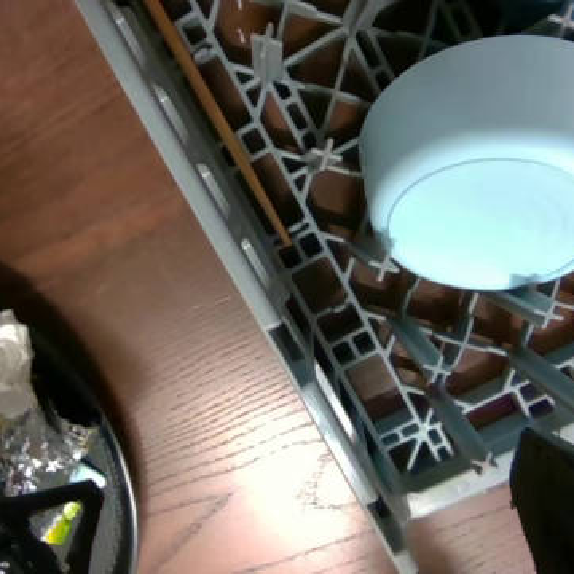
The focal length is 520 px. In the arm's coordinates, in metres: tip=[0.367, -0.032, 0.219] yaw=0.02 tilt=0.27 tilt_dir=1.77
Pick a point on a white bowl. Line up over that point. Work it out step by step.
White bowl: at (503, 129)
Going straight down, the gripper lands at: (264, 317)
Gap right in the image ≈ 0.085 m
Gap up in the image ≈ 0.075 m
Image right, in the arm's axes = (cos(yaw), sin(yaw)) = (cos(0.02), sin(0.02)) = (1.000, 0.020)
Image up, in the arm's axes = (-sin(yaw), cos(yaw)) = (-0.020, 1.000)
Move = gap right × image right + gap up × image up = 0.085 × (1.000, 0.020) + 0.075 × (-0.020, 1.000) = (0.084, 0.077) m
New position = tip + move = (0.367, -0.032) + (0.084, 0.077) = (0.451, 0.045) m
Distance to move = √(0.084² + 0.077²) = 0.114 m
Lined up to begin with (within 0.02 m)? 0.114 ≥ 0.02, so no
